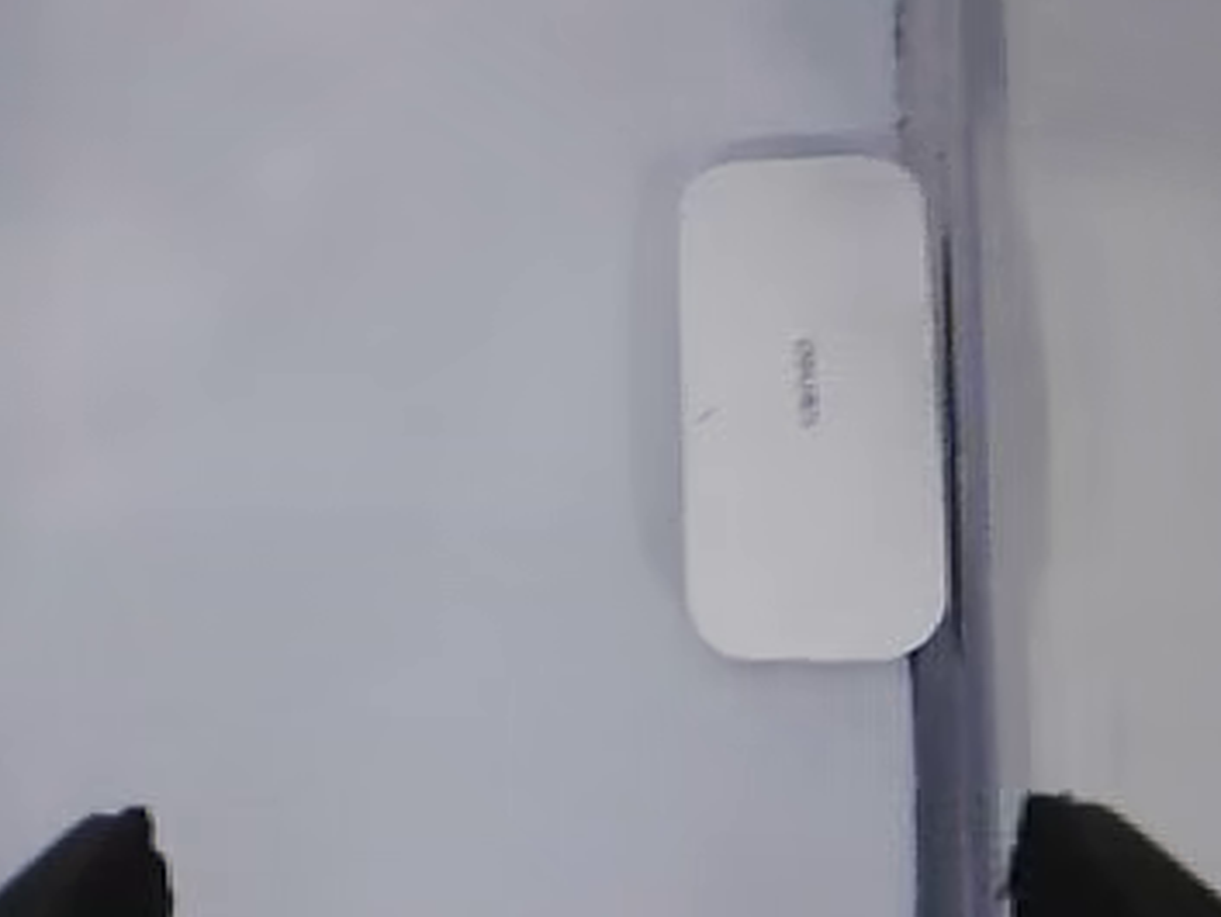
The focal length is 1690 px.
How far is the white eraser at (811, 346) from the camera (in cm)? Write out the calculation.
Physical span ≈ 12.8 cm
Endpoints: (807, 161), (818, 659)
Span in the image = √((818 - 807)² + (659 - 161)²) = 498 px
Distance from the camera = focal length × physical span / span in the image = 1690 × 12.8 / 498 = 43.4 cm
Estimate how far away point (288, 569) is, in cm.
44.6
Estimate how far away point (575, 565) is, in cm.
43.8
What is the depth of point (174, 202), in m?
0.48
